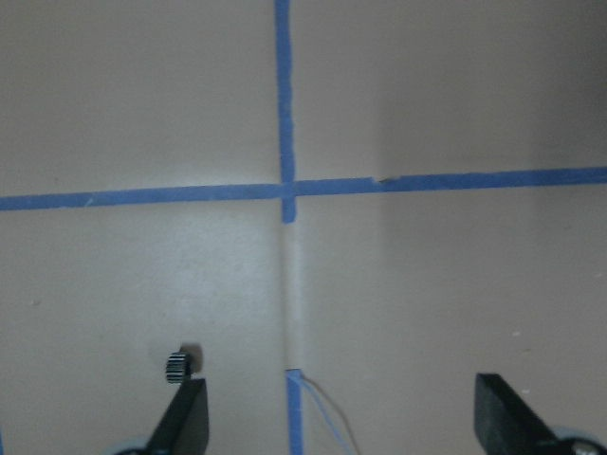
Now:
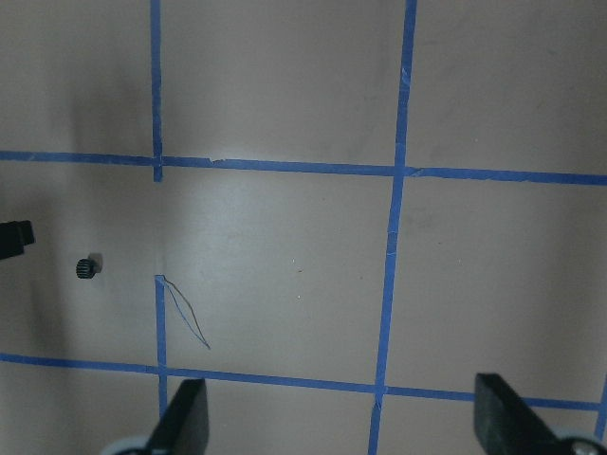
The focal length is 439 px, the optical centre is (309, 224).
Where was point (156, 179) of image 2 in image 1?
[285, 219]
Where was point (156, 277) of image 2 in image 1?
[288, 373]
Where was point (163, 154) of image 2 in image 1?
[297, 177]
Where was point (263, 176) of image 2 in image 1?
[464, 200]
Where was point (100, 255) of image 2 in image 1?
[197, 345]
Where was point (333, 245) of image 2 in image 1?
[586, 304]
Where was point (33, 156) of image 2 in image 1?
[89, 198]
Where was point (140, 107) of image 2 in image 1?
[258, 106]
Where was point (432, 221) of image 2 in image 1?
out of view
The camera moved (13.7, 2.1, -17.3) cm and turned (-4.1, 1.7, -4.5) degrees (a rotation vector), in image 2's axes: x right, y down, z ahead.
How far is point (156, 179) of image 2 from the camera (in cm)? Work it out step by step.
Same point in image 1: (285, 219)
Lens distortion: small
With the camera's turn undone = (285, 219) rotated by (4.1, -1.7, 4.5) degrees = (274, 185)
Disparity in x = 274 - 156 = 118 px
Pixels from centre = 274 - 309 = -35 px
Depth = (focal length * move right - pixels from centre * move ahead) / disparity = (439 * 13.7 - (-35) * (-17.3)) / 118 = (6014.3 - 605.5) / 118 = 5408.8 / 118 = 45.8 cm
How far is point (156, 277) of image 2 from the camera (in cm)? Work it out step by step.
Same point in image 1: (288, 373)
Lens distortion: small
With the camera's turn undone = (288, 373) rotated by (4.1, -1.7, 4.5) degrees = (265, 337)
Disparity in x = 265 - 156 = 109 px
Pixels from centre = 265 - 309 = -44 px
Depth = (focal length * move right - pixels from centre * move ahead) / disparity = (439 * 13.7 - (-44) * (-17.3)) / 109 = (6014.3 - 761.2) / 109 = 5253.1 / 109 = 48.2 cm
